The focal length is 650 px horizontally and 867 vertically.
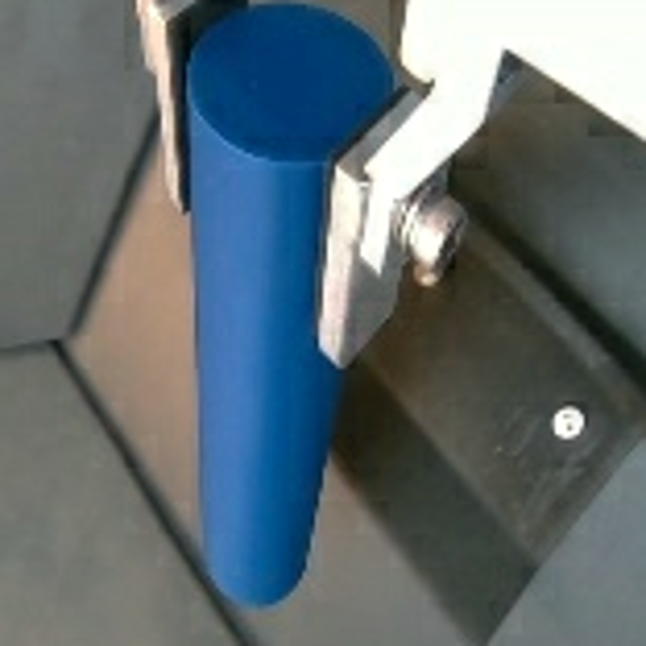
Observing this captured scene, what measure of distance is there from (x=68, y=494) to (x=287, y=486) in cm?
25.9

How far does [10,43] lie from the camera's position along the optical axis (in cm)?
34.9

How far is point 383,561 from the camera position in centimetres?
32.8

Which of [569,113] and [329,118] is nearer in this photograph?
[329,118]

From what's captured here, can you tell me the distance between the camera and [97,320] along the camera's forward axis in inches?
16.40

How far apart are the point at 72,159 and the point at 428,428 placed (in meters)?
0.24

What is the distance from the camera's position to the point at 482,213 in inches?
11.80

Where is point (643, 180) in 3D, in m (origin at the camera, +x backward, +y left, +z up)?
(-0.270, -0.124, 0.041)

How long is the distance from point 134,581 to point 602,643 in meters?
0.25

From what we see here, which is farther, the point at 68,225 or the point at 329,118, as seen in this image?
the point at 68,225

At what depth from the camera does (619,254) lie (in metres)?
0.28

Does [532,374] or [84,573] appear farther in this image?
[84,573]

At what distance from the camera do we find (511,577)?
28.4 cm

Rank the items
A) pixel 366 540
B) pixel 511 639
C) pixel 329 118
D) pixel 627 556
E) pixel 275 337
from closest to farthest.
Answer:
pixel 329 118 → pixel 275 337 → pixel 627 556 → pixel 511 639 → pixel 366 540

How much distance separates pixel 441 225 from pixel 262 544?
0.12 metres

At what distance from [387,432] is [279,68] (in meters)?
0.19

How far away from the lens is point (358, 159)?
0.11 meters

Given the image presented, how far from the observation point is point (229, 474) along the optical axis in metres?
0.19

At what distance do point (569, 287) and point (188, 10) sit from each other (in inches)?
7.96

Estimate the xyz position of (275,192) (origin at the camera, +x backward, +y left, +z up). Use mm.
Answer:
(-124, 9, 19)

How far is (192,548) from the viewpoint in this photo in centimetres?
38.8

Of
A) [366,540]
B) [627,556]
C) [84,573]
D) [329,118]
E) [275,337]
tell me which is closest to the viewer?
[329,118]

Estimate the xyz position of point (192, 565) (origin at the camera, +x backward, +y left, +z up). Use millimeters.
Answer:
(-387, 80, -112)
